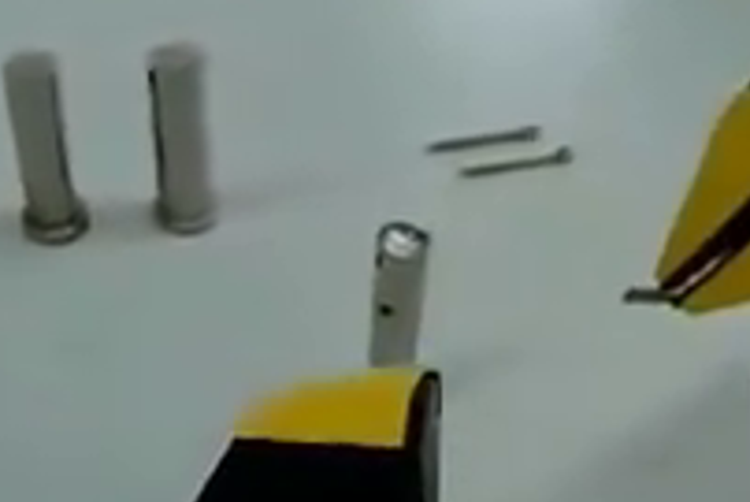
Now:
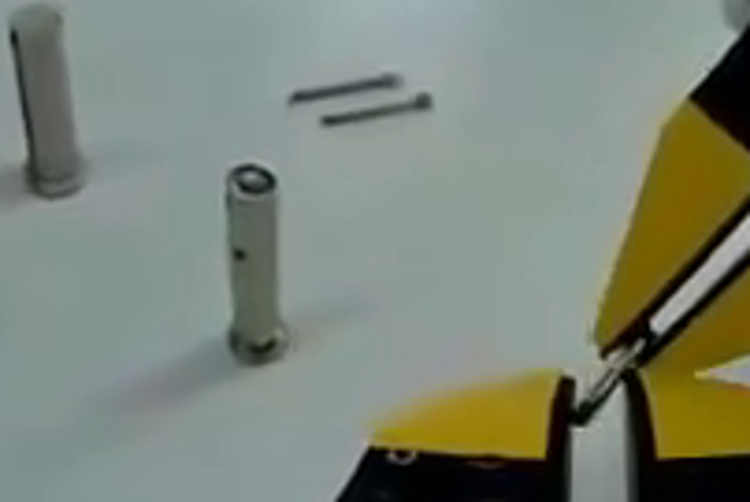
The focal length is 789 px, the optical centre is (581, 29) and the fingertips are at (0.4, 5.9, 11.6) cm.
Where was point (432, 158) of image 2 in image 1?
[573, 212]
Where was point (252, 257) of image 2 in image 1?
[398, 313]
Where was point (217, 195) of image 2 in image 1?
[365, 252]
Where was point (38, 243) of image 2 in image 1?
[167, 276]
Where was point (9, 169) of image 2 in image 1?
[138, 203]
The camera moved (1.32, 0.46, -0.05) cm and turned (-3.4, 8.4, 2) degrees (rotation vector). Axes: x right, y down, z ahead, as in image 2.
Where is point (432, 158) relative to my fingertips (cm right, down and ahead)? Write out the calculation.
Match in image 1: (573, 212)
Lens distortion: too large to triangulate
Depth by eye ~ 31.1 cm
Right of the camera ~ -6.0 cm
Down from the camera ~ 5.2 cm
Offset = (right, down, depth) - fingertips = (-6.0, 5.2, 31.1) - (0.4, 5.9, 11.6) = (-6.4, -0.7, 19.5) cm
Is that point where the fingertips would close? no
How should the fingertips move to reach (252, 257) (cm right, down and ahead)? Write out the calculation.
Match in image 1: (398, 313)
Lens distortion: too large to triangulate
Depth by eye ~ 18.4 cm
Right of the camera ~ -8.5 cm
Down from the camera ~ 5.9 cm
Offset = (right, down, depth) - fingertips = (-8.5, 5.9, 18.4) - (0.4, 5.9, 11.6) = (-8.9, 0.0, 6.8) cm
Is that point where the fingertips would close? no
